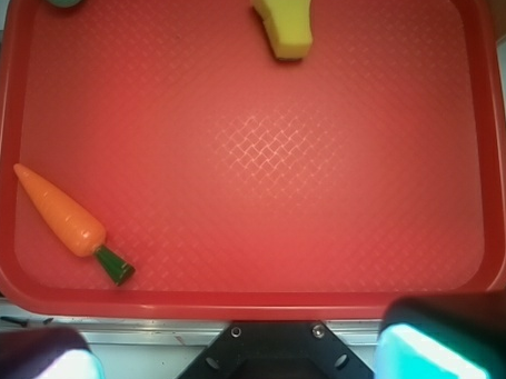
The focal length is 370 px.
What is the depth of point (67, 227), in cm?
26.0
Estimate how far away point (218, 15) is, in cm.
29.8
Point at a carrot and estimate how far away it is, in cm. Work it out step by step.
Location: (63, 219)
Edges: (57, 236), (84, 209)
Size in pixels = sqrt((84 - 57)^2 + (236 - 209)^2) = 38 px
Real size ≈ 2.8 cm
Depth = focal length * real size / size in pixels = 370 * 2.8 / 38 = 27.3 cm
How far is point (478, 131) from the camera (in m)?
0.293
